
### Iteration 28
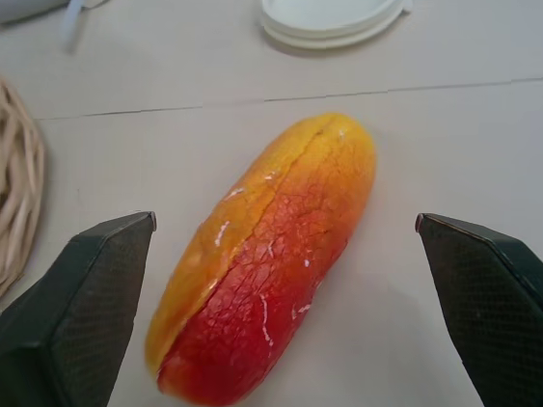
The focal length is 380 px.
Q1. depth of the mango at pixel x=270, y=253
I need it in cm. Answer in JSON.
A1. {"answer_cm": 11.2}

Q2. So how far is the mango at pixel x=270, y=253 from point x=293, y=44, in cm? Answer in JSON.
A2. {"answer_cm": 15.2}

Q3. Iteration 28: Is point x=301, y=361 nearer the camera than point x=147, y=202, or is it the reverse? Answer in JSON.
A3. {"answer": "point x=301, y=361"}

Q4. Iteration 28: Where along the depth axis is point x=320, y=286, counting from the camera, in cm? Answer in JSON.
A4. {"answer_cm": 14.1}


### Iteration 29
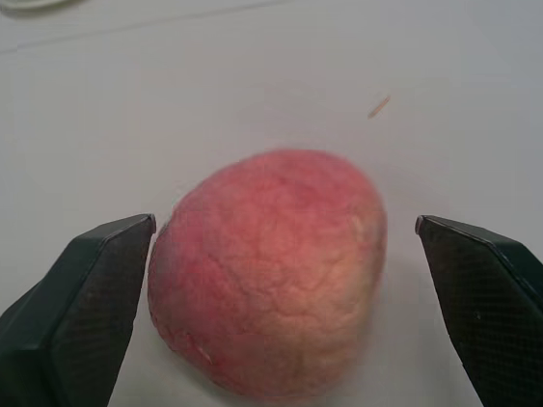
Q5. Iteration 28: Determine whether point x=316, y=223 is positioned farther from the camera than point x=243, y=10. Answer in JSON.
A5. {"answer": false}

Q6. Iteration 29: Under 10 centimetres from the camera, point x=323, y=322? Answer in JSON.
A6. {"answer": true}

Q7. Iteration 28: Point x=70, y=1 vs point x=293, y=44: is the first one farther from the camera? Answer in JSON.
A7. {"answer": true}

